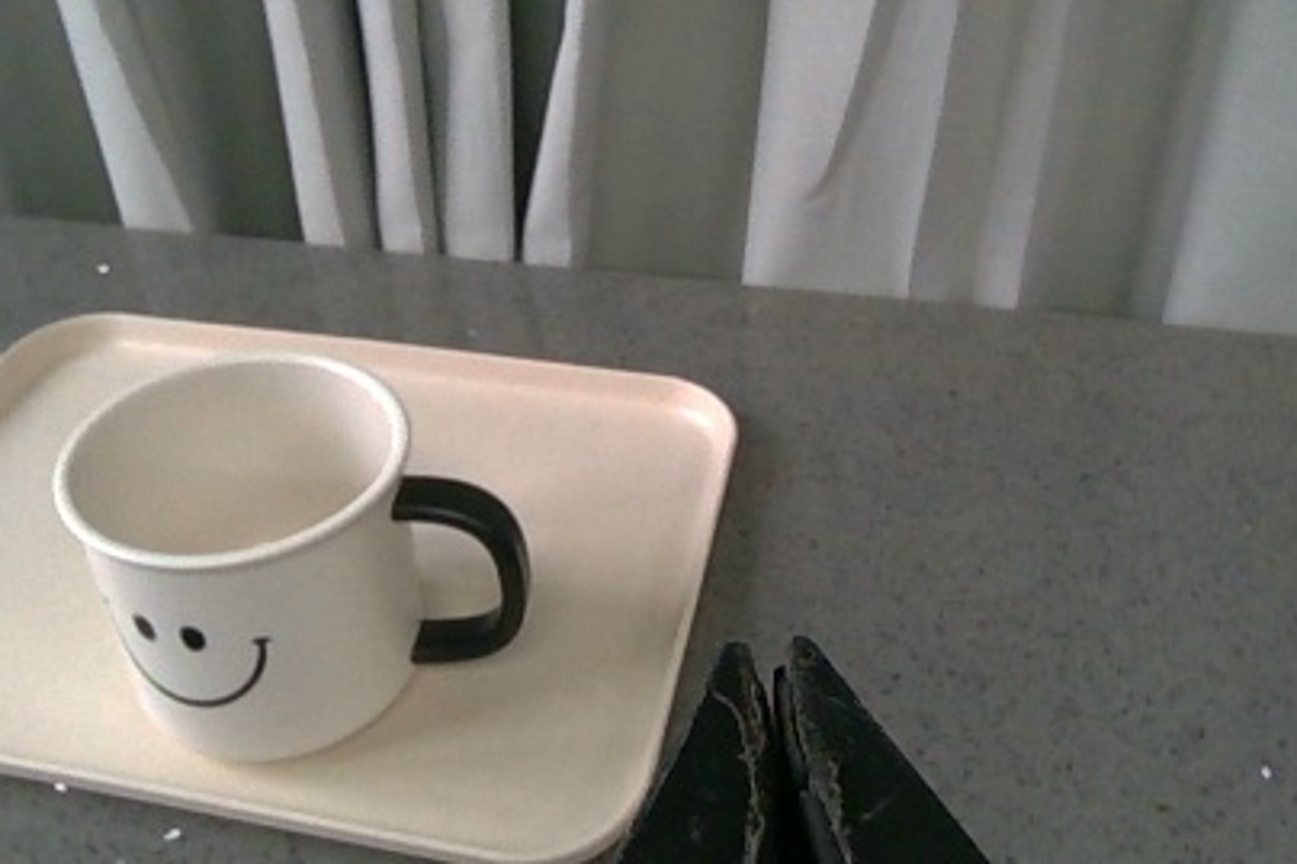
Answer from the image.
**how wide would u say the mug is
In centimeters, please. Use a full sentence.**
A grasp on the mug requires a jaw opening of about 8.7 centimeters.

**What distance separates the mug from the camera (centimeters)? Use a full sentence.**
Measured from the camera, the mug is 38.2 centimeters away.

